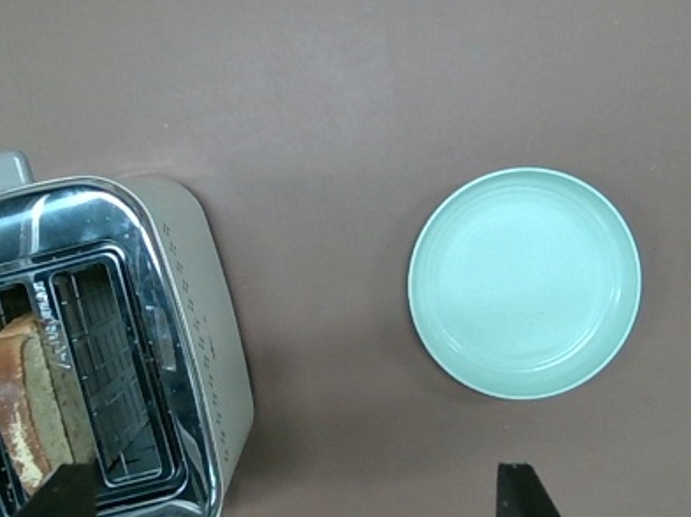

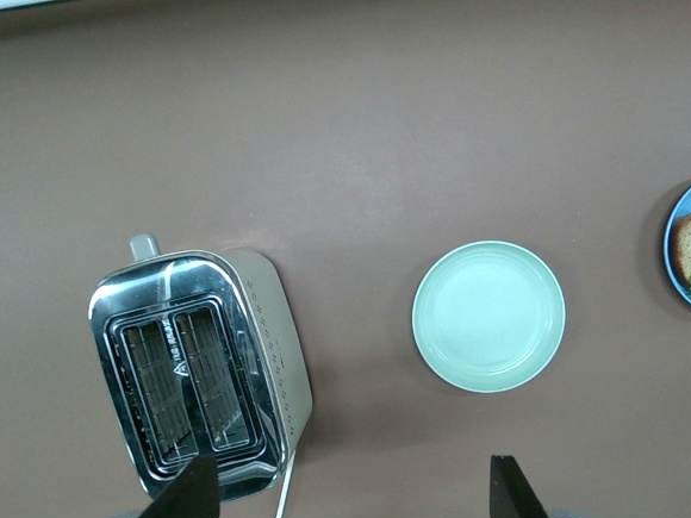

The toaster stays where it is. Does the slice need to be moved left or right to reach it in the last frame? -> left
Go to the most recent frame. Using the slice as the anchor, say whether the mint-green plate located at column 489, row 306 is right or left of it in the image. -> left
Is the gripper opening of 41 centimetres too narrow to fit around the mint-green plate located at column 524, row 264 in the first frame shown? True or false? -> false
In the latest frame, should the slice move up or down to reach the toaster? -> down
